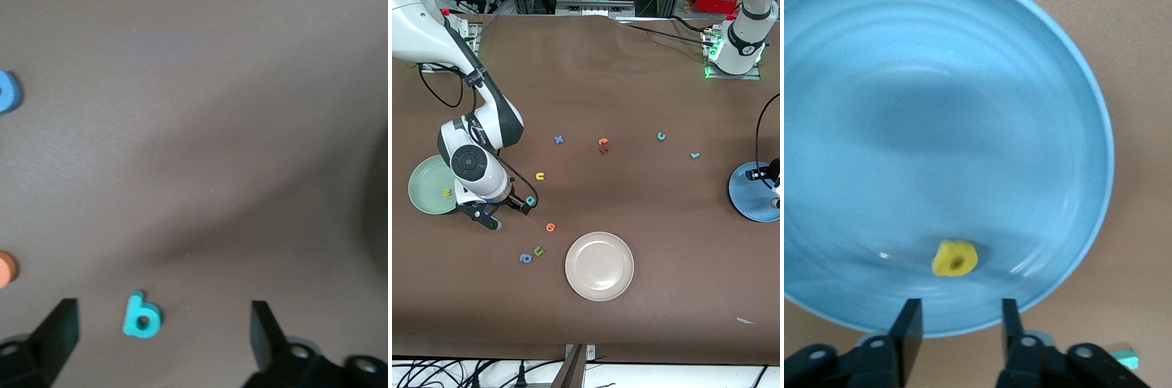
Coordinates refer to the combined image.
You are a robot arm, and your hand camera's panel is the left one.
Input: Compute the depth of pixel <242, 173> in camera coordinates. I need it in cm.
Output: Estimated at 21.1 centimetres.
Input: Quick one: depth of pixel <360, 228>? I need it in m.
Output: The camera is 0.220 metres from pixel <360, 228>.
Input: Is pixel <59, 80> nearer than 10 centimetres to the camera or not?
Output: no
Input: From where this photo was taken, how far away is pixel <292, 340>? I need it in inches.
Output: Somewhere near 9.3 inches.
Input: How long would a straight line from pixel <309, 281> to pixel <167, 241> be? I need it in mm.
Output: It's about 108 millimetres.
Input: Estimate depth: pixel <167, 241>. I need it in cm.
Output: Approximately 21.8 centimetres.
